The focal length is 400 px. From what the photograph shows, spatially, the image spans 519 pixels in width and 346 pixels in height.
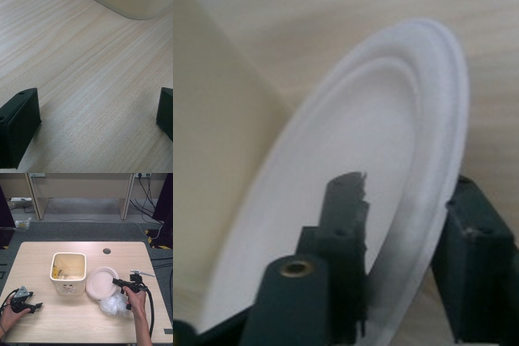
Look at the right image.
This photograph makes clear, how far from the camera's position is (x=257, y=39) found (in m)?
0.437

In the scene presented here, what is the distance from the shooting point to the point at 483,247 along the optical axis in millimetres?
71

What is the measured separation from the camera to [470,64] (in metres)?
0.231

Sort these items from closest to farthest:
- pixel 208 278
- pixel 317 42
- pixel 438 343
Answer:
pixel 438 343 < pixel 208 278 < pixel 317 42

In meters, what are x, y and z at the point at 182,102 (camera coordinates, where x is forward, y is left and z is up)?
(0.198, 0.080, 0.035)

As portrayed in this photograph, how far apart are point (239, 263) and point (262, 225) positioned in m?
0.023

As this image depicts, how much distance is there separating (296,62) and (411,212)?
0.967ft

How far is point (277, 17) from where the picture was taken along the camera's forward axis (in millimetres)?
438

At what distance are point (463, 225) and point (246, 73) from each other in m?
0.186

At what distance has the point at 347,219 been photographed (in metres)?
0.082

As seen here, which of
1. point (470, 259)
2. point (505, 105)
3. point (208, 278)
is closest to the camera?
point (470, 259)

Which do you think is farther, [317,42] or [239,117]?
[317,42]

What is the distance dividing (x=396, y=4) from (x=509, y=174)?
19.3 cm

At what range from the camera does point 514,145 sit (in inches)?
7.35

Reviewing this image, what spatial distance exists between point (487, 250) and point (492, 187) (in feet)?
0.392

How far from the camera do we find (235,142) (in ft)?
0.737

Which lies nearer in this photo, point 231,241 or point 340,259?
point 340,259

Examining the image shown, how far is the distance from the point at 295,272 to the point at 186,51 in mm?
165

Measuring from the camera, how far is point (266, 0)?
0.486 metres

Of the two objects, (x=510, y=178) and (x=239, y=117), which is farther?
(x=239, y=117)

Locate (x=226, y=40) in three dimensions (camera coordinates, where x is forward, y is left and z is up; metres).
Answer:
(0.220, 0.066, 0.073)

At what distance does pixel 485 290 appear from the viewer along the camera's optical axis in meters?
0.073

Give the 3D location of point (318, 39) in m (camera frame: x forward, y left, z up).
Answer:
(0.356, 0.024, 0.121)
